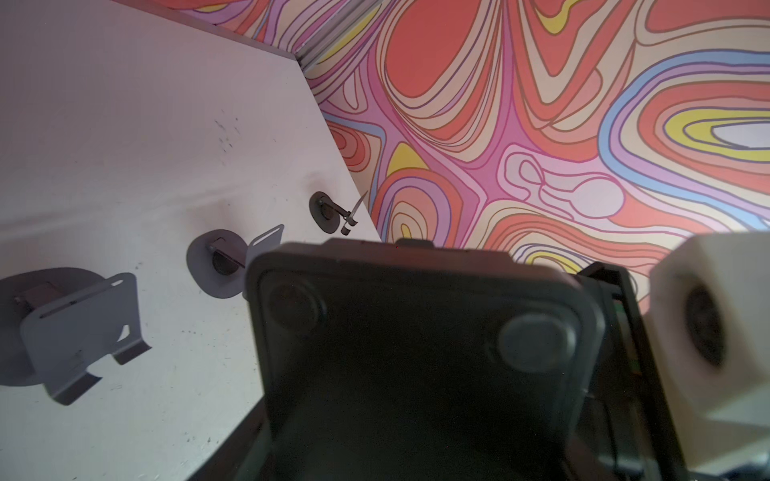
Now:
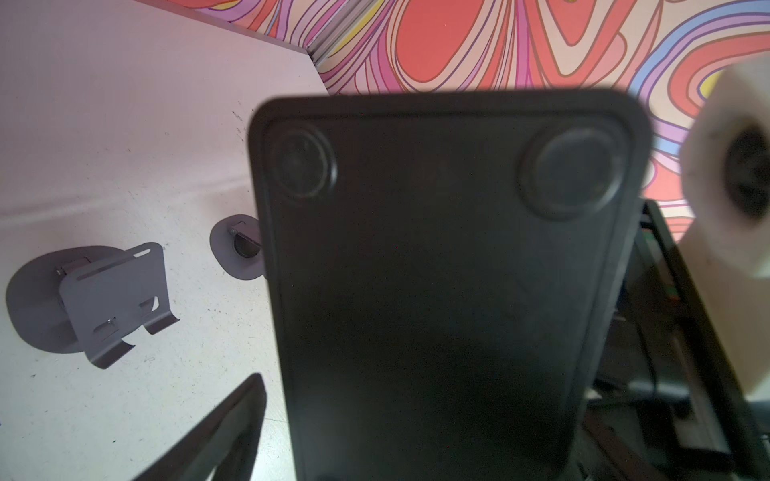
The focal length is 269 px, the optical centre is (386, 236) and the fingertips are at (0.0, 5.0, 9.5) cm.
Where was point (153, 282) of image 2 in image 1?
[125, 313]
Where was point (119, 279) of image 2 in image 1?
[87, 312]
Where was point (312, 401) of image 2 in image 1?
out of view
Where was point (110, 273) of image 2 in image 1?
[77, 307]
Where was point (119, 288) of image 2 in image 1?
[86, 321]
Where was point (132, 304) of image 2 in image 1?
[101, 336]
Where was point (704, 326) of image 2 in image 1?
[661, 408]
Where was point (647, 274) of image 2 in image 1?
[616, 350]
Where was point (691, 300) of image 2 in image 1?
[653, 381]
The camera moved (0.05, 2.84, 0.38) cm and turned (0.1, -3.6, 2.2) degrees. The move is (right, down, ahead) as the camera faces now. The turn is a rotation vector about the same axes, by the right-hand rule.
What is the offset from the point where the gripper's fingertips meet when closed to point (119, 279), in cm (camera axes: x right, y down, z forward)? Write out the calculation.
Match in image 1: (87, 312)
Lens distortion: small
Without the rotation = (87, 312) rotated by (-0.1, 3.6, -2.2) degrees = (125, 318)
Parallax in y = 318 − 279 = 39 px
Pixels from centre = 318 − 236 = 82 px
Depth = (focal length × move down − pixels from centre × move ahead) / parallax = (269 × 2.84 − 82 × 0.38) / 39 = (763.96 − 31.16) / 39 = 732.8 / 39 = 18.8 cm
Right of the camera ≈ -18.7 cm
Down from the camera ≈ 2.8 cm
From the fingertips = (right, down, depth) − fingertips = (-18.7, 2.8, 18.8) − (0.0, 5.0, 9.5) = (-18.7, -2.2, 9.3) cm
Between the fingers? no
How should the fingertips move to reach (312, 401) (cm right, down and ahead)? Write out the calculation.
Match in image 1: out of view, so can't triangulate
Depth ≈ 7.0 cm
Right of the camera ≈ -1.9 cm
Down from the camera ≈ 4.1 cm
From the fingertips = (right, down, depth) − fingertips = (-1.9, 4.1, 7.0) − (0.0, 5.0, 9.5) = (-1.9, -0.9, -2.5) cm
Between the fingers? no
